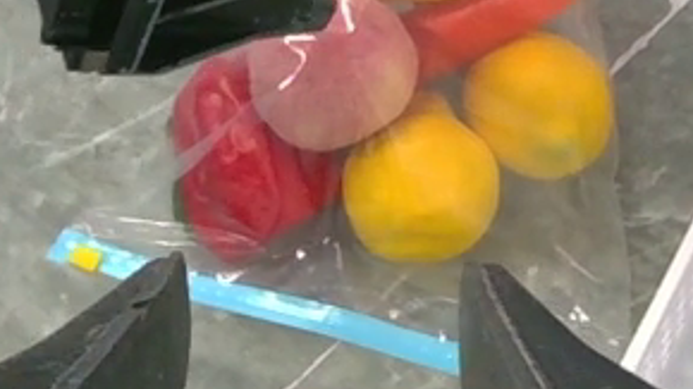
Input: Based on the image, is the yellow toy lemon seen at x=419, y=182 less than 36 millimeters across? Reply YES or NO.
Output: NO
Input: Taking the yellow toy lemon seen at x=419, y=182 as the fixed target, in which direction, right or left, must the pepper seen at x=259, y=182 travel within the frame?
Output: Right
